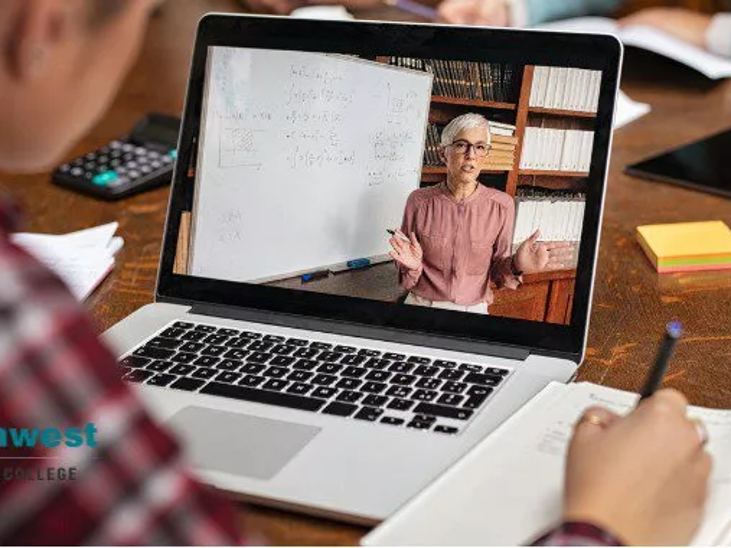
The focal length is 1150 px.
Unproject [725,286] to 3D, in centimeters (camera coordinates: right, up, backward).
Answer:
(33, -1, -105)

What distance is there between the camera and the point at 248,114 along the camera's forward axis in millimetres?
969

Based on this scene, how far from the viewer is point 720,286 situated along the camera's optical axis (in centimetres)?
105

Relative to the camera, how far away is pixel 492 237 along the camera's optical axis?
89 centimetres

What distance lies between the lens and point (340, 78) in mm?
952

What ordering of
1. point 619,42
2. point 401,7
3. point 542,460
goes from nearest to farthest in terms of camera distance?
1. point 542,460
2. point 619,42
3. point 401,7

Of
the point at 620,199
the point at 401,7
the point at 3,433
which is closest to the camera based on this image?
the point at 3,433

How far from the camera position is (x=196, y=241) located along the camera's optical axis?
98cm

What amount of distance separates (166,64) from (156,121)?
0.43m

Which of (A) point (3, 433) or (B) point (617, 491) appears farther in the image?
(B) point (617, 491)

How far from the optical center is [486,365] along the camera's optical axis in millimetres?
859

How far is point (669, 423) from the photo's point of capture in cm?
64

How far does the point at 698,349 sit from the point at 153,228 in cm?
58

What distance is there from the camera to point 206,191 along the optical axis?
980 mm

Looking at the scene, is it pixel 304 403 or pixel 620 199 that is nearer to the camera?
pixel 304 403

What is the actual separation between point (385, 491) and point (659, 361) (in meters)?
0.19

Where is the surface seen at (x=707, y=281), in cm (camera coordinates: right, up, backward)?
(32, -1, -106)

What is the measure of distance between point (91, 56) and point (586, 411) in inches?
13.7

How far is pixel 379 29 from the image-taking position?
37.4 inches

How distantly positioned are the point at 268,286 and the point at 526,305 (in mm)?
215

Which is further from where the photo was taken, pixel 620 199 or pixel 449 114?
pixel 620 199

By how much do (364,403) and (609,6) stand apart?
57.5 inches

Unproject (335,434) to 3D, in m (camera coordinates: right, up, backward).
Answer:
(-0.02, -0.11, -0.76)
